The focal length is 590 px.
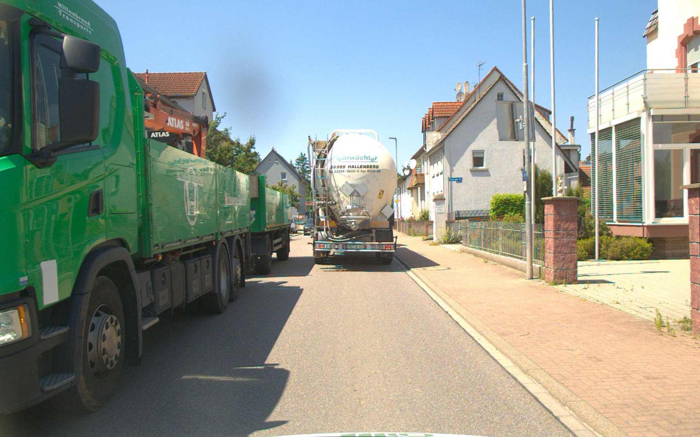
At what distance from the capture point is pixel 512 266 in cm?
1577

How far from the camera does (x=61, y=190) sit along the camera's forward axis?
13.3 feet

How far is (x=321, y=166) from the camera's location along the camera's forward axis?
16.3 meters

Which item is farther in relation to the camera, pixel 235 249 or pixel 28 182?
pixel 235 249

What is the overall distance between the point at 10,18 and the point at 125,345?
265cm

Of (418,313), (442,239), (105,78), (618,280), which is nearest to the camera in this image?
(105,78)

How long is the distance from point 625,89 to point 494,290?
37.0ft

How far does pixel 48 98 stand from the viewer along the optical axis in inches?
196

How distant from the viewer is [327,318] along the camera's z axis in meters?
8.80

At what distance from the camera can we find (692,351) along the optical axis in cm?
624

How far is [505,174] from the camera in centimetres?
4503

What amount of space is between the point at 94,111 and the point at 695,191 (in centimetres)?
656

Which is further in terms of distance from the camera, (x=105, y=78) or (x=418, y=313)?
(x=418, y=313)

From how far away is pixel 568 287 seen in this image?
1168cm

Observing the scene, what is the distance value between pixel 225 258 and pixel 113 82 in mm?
5388

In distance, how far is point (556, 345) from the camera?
22.2ft

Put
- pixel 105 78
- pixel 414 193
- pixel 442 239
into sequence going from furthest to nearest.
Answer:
pixel 414 193, pixel 442 239, pixel 105 78

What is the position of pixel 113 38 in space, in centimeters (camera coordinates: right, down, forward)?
(-211, -147, 513)

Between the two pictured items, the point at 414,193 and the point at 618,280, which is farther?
the point at 414,193

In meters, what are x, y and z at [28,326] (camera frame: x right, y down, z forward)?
(-2.22, 0.72, 4.00)

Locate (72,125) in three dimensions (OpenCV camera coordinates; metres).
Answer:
(-2.10, -0.63, 4.35)

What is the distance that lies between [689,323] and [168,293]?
6.38m

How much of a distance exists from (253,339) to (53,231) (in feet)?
12.0
